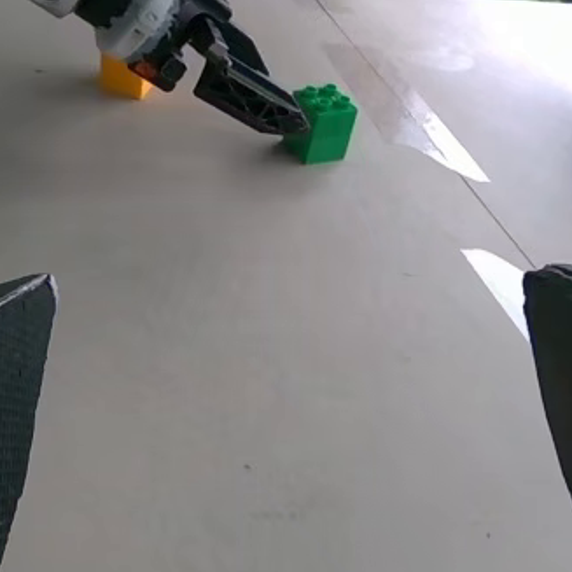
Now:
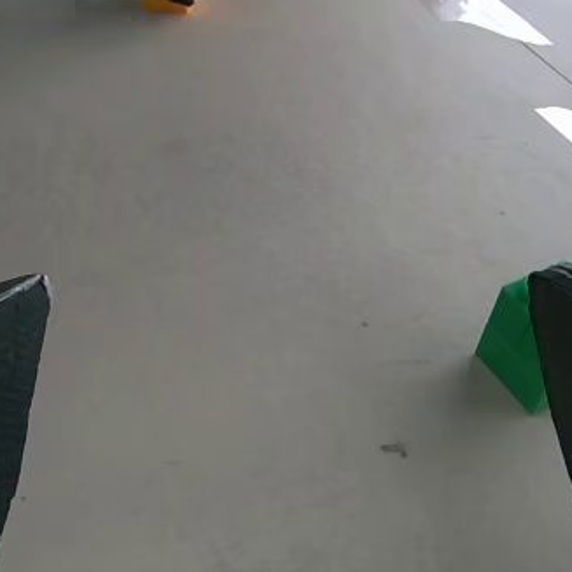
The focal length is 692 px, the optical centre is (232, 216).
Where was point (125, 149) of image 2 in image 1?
[45, 242]
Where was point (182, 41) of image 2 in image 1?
[128, 130]
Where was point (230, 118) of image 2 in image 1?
[157, 221]
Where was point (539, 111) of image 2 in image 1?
[465, 252]
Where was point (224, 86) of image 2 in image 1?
[159, 186]
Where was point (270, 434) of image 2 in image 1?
out of view
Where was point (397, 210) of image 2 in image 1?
[305, 345]
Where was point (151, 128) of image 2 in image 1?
[76, 222]
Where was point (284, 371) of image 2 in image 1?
[154, 515]
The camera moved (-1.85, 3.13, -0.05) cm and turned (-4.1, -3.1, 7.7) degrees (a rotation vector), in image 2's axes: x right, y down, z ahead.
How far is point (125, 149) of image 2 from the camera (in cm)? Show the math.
In image 1: (45, 242)
Lens distortion: small
Corrected for the turn = (45, 242) rotated by (4.1, 3.1, -7.7) degrees = (87, 215)
Shift in y = 215 − 149 = 66 px
Pixels from centre = 215 − 216 = -1 px
Depth = (focal length × move down − pixels from centre × move ahead) / shift = (692 × 3.13 − (-1) × (-0.05)) / 66 = (2165.96 − 0.05) / 66 = 2165.91 / 66 = 32.8 cm
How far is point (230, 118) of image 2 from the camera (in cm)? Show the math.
In image 1: (157, 221)
Lens distortion: small
Corrected for the turn = (157, 221) rotated by (4.1, 3.1, -7.7) degrees = (193, 179)
Shift in y = 179 − 118 = 61 px
Pixels from centre = 179 − 216 = -37 px
Depth = (focal length × move down − pixels from centre × move ahead) / shift = (692 × 3.13 − (-37) × (-0.05)) / 61 = (2165.96 − 1.85) / 61 = 2164.11 / 61 = 35.5 cm
